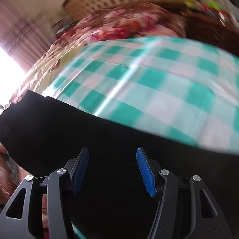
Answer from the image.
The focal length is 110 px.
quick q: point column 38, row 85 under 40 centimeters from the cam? No
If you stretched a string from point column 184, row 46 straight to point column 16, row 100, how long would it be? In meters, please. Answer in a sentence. The distance from point column 184, row 46 to point column 16, row 100 is 1.240 meters.
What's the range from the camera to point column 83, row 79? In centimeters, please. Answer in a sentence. The distance from the camera to point column 83, row 79 is 34.1 centimeters.
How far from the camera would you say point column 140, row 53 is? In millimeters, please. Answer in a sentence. The camera sees point column 140, row 53 at a depth of 315 millimeters.
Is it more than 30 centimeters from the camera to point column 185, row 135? No
